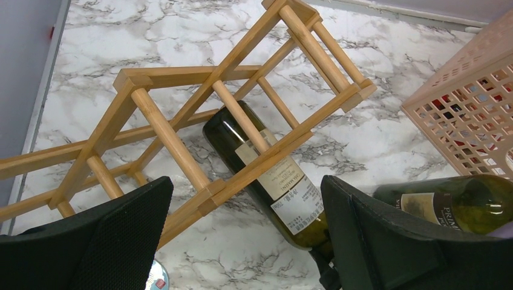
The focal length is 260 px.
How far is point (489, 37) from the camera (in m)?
0.449
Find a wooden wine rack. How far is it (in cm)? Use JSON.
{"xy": [136, 81], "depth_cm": 20.1}
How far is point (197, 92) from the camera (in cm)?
30.4
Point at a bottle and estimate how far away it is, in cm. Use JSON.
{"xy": [464, 202], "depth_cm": 28.4}
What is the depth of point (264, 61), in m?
0.485
